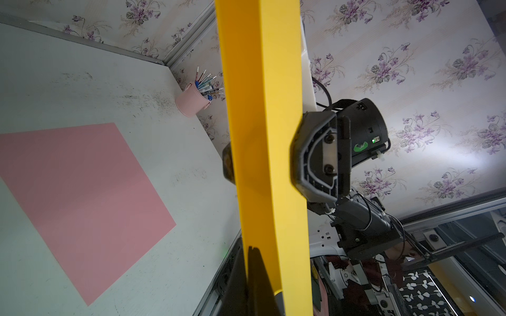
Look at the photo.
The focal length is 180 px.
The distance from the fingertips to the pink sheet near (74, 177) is 17in.
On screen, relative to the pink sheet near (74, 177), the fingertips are lower.
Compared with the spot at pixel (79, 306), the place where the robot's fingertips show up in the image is higher.
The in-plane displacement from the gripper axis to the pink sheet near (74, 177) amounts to 13in left and 4in down.
